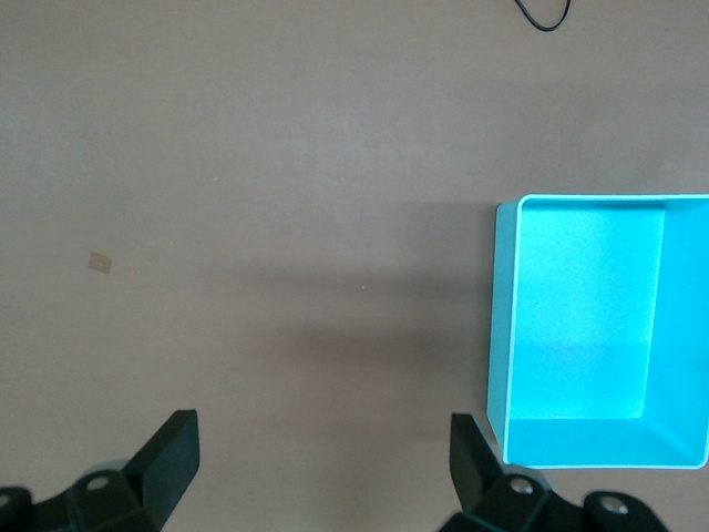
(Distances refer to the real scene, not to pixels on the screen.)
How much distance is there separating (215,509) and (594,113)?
2.476ft

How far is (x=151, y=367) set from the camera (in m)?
0.592

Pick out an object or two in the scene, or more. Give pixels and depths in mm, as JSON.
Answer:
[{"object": "bin", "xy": [501, 333], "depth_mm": 525}]

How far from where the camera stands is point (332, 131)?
54.6 centimetres

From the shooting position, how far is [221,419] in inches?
23.74

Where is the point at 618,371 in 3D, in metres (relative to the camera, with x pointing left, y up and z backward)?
(-0.362, -0.144, -0.589)

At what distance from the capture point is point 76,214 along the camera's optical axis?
56.2cm

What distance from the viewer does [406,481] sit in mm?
616

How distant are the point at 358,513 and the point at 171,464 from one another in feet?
1.911

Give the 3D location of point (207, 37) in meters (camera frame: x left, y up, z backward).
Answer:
(0.186, 0.287, -0.530)

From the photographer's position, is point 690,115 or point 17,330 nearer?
point 690,115

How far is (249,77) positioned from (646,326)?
621mm

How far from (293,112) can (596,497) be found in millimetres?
527

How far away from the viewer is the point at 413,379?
1.945 ft

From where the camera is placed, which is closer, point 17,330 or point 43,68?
point 43,68

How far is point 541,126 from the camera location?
0.544m

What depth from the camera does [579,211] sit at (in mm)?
557
